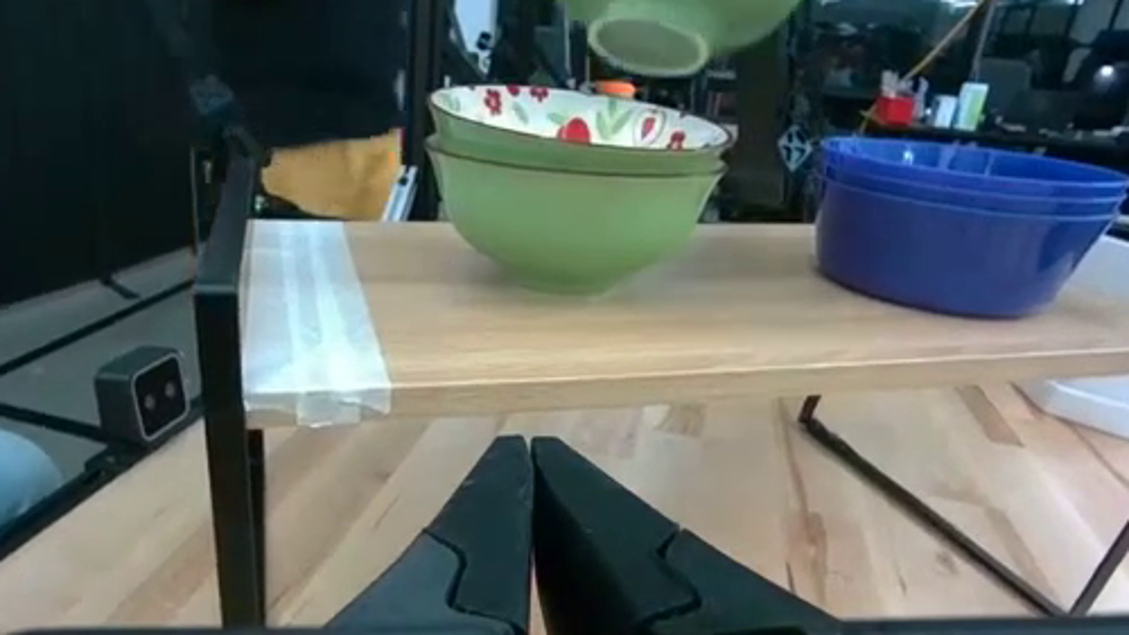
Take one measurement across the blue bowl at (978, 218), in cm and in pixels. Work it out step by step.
Physical span ~ 4.5 cm
Edge pixels: (953, 312), (966, 207)
Apparent span = sqrt((966 - 953)**2 + (312 - 207)**2) = 106 px
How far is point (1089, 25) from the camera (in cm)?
313.8
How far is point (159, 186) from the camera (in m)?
2.995
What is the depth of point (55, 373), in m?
2.225
